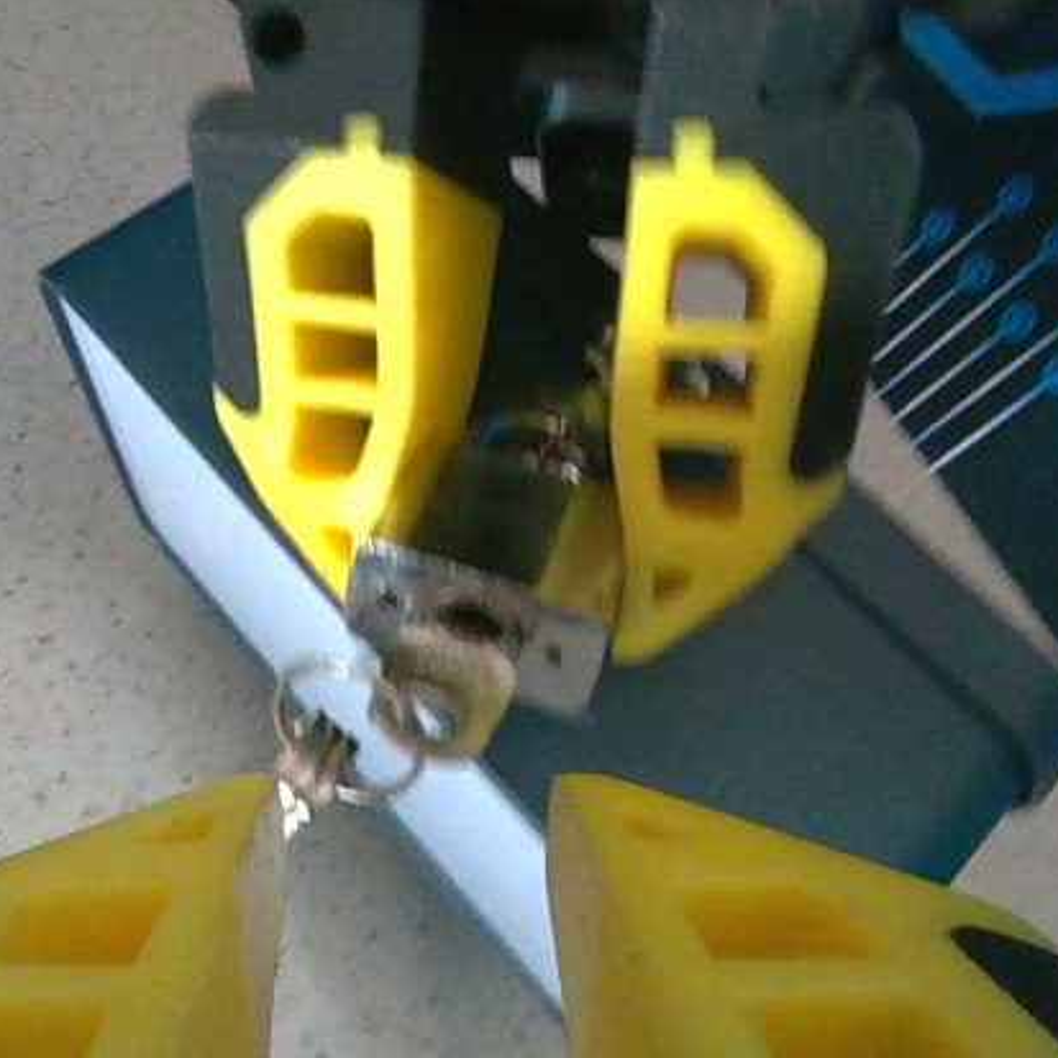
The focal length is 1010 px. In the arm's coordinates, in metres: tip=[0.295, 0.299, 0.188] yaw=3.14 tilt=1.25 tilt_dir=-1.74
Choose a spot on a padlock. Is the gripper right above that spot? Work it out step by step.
Padlock: at (472, 610)
Spot straight below the gripper: below the picture
Error right in the picture ~ 0.009 m
Error up in the picture ~ 0.028 m
Picture right, in the arm's axes = (cos(yaw), sin(yaw)) = (cos(3.14), sin(3.14)) = (-1.000, 0.002)
Picture up, in the arm's axes = (-sin(yaw), cos(yaw)) = (-0.002, -1.000)
Move = error right * picture right + error up * picture up = 0.009 * (-1.000, 0.002) + 0.028 * (-0.002, -1.000) = (-0.009, -0.028) m
Goal = tip + move = (0.295, 0.299) + (-0.009, -0.028) = (0.286, 0.271) m
Length of the move = sqrt((-0.009)**2 + (-0.028)**2) = 0.029 m
Lined up (within 0.02 m)? 0.029 >= 0.02, so no
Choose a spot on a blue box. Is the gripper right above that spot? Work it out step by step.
Blue box: at (856, 710)
Spot straight below the gripper: below the picture
Error right in the picture ~ 0.074 m
Error up in the picture ~ 0.032 m
Picture right, in the arm's axes = (cos(yaw), sin(yaw)) = (cos(3.14), sin(3.14)) = (-1.000, 0.002)
Picture up, in the arm's axes = (-sin(yaw), cos(yaw)) = (-0.002, -1.000)
Move = error right * picture right + error up * picture up = 0.074 * (-1.000, 0.002) + 0.032 * (-0.002, -1.000) = (-0.074, -0.032) m
Goal = tip + move = (0.295, 0.299) + (-0.074, -0.032) = (0.221, 0.267) m
Length of the move = sqrt((-0.074)**2 + (-0.032)**2) = 0.081 m
Lined up (within 0.02 m)? 0.081 >= 0.02, so no
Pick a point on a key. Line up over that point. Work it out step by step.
Key: at (444, 675)
Spot straight below the gripper: below the picture
Error right in the picture ~ 0.008 m
Error up in the picture ~ 0.022 m
Picture right, in the arm's axes = (cos(yaw), sin(yaw)) = (cos(3.14), sin(3.14)) = (-1.000, 0.002)
Picture up, in the arm's axes = (-sin(yaw), cos(yaw)) = (-0.002, -1.000)
Move = error right * picture right + error up * picture up = 0.008 * (-1.000, 0.002) + 0.022 * (-0.002, -1.000) = (-0.008, -0.022) m
Goal = tip + move = (0.295, 0.299) + (-0.008, -0.022) = (0.287, 0.277) m
Length of the move = sqrt((-0.008)**2 + (-0.022)**2) = 0.023 m
Lined up before moving (within 0.02 m)? 0.023 >= 0.02, so no
